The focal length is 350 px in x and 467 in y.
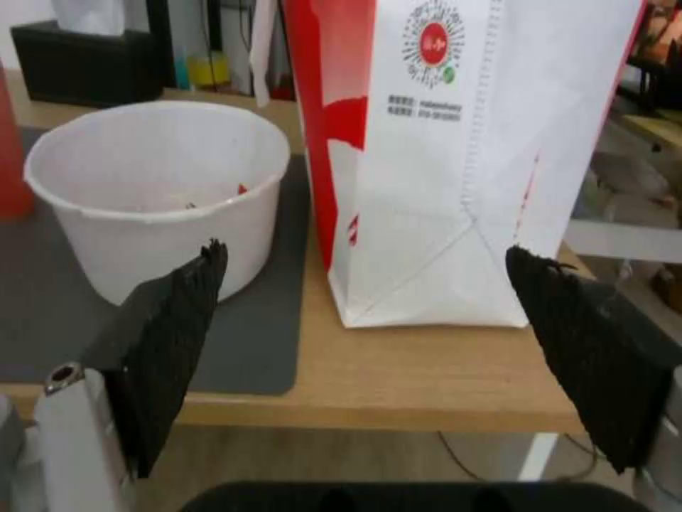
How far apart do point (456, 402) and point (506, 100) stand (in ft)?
0.606

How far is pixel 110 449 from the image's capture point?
0.066 meters

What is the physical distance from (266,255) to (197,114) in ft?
0.584

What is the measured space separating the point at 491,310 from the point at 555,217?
84mm

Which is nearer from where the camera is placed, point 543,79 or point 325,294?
point 543,79

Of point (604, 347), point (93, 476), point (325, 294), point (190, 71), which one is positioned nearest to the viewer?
point (93, 476)

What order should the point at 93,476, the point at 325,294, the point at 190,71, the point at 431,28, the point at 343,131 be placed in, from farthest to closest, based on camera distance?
1. the point at 190,71
2. the point at 325,294
3. the point at 343,131
4. the point at 431,28
5. the point at 93,476

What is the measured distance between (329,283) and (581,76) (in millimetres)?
258

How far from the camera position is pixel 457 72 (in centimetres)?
24.9

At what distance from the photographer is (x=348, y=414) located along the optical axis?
27.8 centimetres

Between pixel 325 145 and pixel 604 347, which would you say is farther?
pixel 325 145

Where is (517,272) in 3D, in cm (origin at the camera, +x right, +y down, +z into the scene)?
(6.2, 0.5, 12.1)

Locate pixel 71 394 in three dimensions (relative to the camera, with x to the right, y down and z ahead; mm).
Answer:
(-51, 20, 65)

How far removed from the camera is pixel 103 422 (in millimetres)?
66

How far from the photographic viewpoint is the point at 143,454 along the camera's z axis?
0.077m

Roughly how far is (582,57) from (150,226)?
0.332 metres

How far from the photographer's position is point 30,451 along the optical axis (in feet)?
0.214

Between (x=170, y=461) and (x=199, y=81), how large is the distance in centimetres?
83.9

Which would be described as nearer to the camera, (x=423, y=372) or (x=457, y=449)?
(x=423, y=372)

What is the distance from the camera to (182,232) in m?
0.273

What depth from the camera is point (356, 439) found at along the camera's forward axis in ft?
3.726

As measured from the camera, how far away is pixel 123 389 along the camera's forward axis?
2.81 inches

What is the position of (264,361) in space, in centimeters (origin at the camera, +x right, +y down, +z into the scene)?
(-6.7, 6.9, 29.8)
